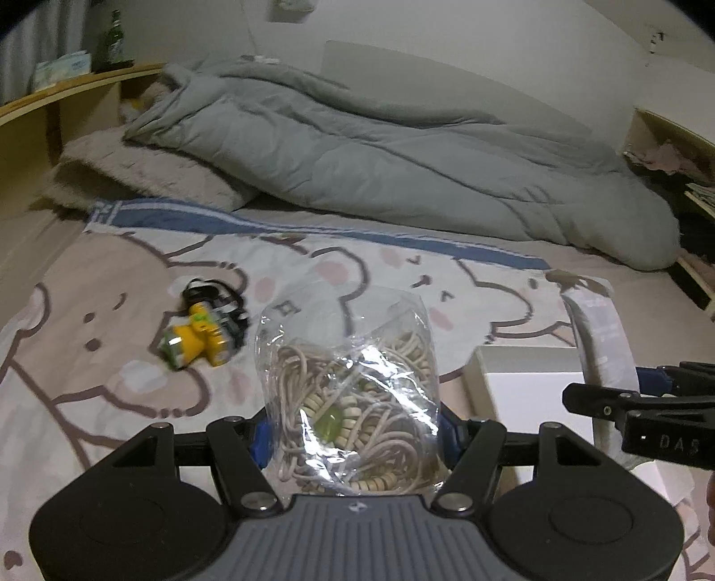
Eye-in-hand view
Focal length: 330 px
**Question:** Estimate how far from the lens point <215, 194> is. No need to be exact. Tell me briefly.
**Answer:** Somewhere near 57 cm.

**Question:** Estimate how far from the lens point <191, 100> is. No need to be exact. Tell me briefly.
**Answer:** Somewhere near 46 cm.

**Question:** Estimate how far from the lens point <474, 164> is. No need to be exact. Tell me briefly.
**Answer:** Somewhere near 72 cm.

